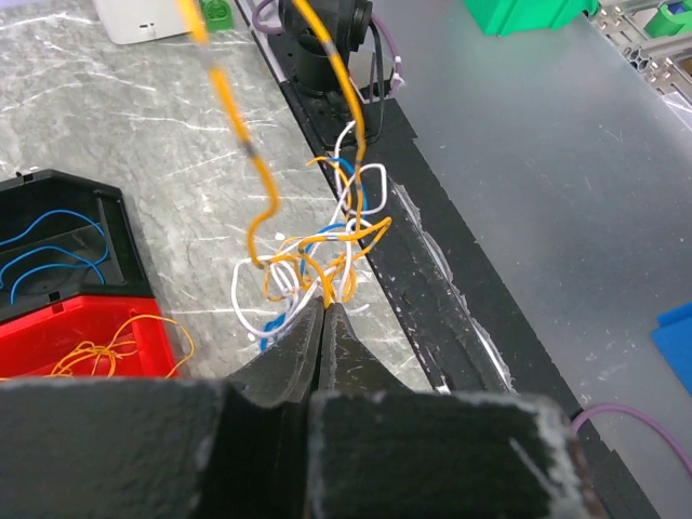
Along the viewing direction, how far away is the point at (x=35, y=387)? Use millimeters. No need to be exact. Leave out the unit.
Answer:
34
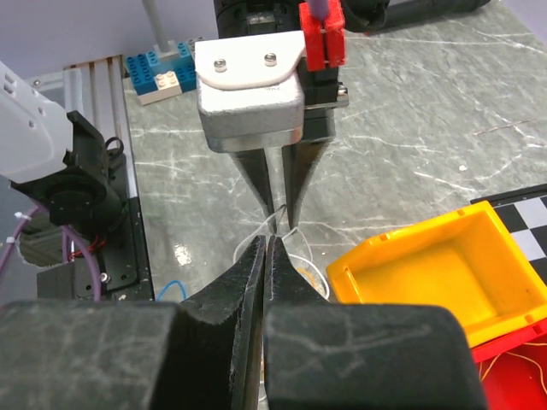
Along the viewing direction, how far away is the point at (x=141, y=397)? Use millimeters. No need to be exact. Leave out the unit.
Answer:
29
